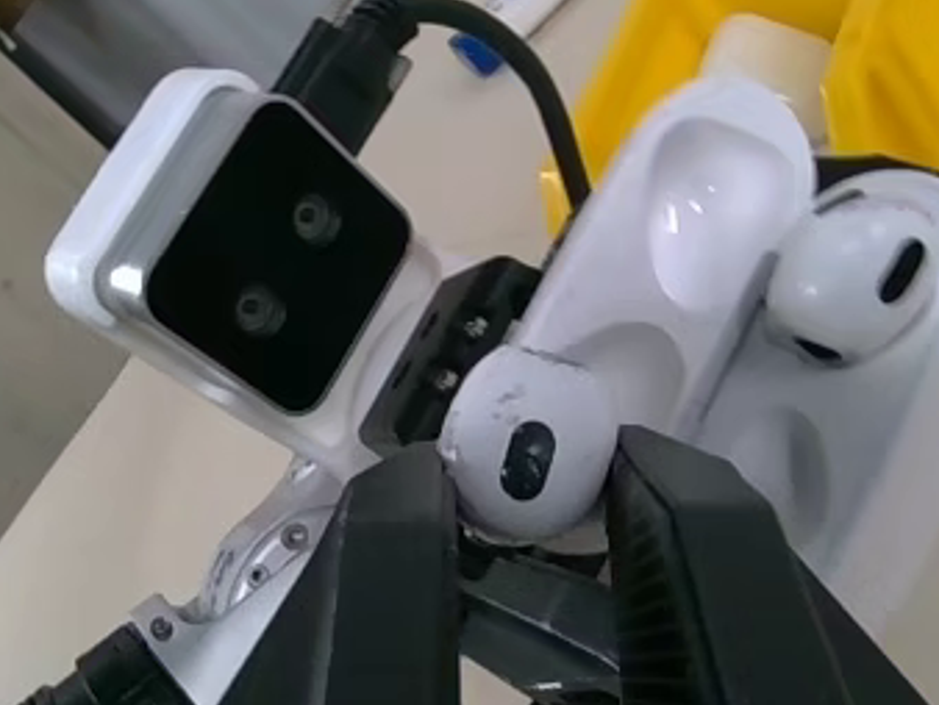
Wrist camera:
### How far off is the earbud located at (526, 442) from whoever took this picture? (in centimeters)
9.9 centimeters

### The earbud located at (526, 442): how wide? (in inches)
0.6 inches

